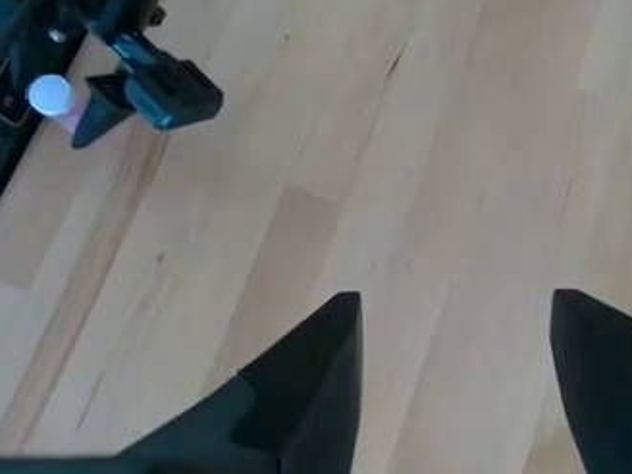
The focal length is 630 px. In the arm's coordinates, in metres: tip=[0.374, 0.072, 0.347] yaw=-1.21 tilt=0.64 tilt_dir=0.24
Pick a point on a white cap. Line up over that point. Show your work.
White cap: pixel (49, 93)
Going straight down, the gripper lands at: (369, 372)
Error right in the picture ≈ -0.219 m
Error up in the picture ≈ 0.177 m
Picture right, in the arm's axes = (cos(yaw), sin(yaw)) = (cos(-1.21), sin(-1.21)) = (0.353, -0.936)
Picture up, in the arm's axes = (-sin(yaw), cos(yaw)) = (0.936, 0.353)
Move = error right × picture right + error up × picture up = -0.219 × (0.353, -0.936) + 0.177 × (0.936, 0.353) = (0.088, 0.267) m
Target = tip + move = (0.374, 0.072) + (0.088, 0.267) = (0.462, 0.339) m
Distance to move = √(0.088² + 0.267²) = 0.281 m
Lined up already (within 0.02 m)? 0.281 ≥ 0.02, so no
